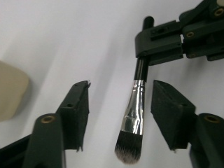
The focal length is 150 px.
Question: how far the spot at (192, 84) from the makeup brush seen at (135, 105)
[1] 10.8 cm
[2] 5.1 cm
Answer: 1

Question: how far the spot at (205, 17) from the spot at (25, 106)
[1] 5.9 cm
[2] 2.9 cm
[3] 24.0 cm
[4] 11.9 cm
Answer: 3

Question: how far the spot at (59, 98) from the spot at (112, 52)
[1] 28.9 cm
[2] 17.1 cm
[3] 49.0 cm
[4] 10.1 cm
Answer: 4

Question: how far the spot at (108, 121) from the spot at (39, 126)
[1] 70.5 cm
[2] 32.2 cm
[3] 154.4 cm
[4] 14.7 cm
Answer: 4

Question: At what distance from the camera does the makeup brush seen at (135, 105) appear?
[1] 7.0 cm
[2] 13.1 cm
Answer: 2

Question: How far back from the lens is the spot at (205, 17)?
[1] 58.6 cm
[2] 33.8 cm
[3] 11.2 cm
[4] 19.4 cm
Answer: 3

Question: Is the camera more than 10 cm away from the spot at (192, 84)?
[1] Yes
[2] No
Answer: 1

